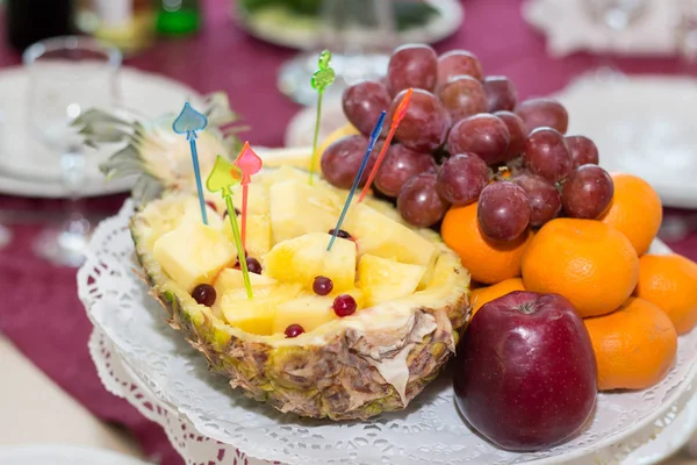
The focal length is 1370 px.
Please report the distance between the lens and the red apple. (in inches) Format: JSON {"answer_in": 27.1}
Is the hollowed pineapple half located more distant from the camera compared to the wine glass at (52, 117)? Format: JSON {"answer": false}
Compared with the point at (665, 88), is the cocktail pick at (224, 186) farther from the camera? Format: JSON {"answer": false}
